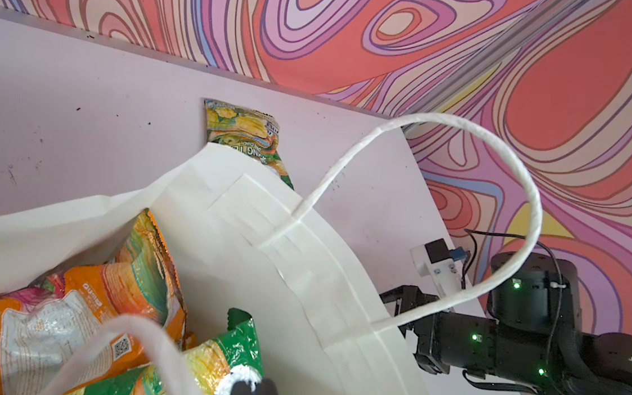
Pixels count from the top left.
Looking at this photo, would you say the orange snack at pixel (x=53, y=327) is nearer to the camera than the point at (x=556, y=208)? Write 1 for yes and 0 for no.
1

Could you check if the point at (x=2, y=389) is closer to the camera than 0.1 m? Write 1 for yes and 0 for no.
0

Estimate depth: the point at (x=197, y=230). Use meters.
Looks like 0.240 m.

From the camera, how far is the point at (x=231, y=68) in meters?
The point at (x=231, y=68) sits about 0.669 m away.

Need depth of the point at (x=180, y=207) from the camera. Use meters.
Roughly 0.230 m from the viewpoint.

